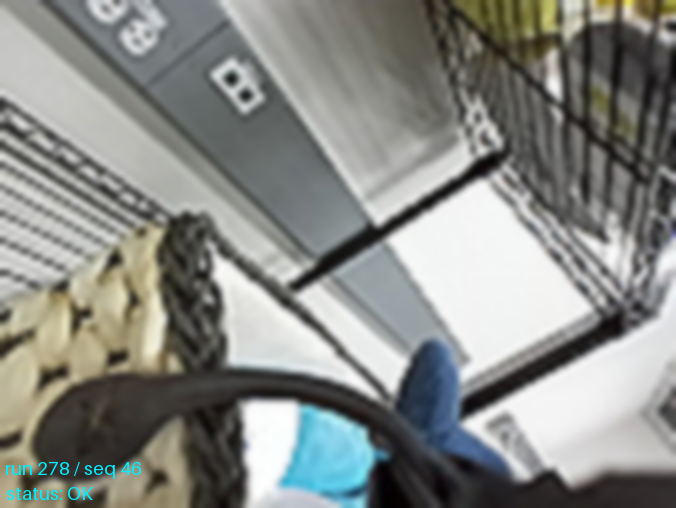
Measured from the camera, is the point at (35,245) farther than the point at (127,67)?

yes

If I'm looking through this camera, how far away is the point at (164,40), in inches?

16.4 inches

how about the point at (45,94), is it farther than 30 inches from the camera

no

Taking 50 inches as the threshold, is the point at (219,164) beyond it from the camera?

no

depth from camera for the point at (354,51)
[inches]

20.4 inches

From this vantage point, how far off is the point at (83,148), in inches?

17.7 inches

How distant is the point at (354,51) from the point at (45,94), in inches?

11.7 inches

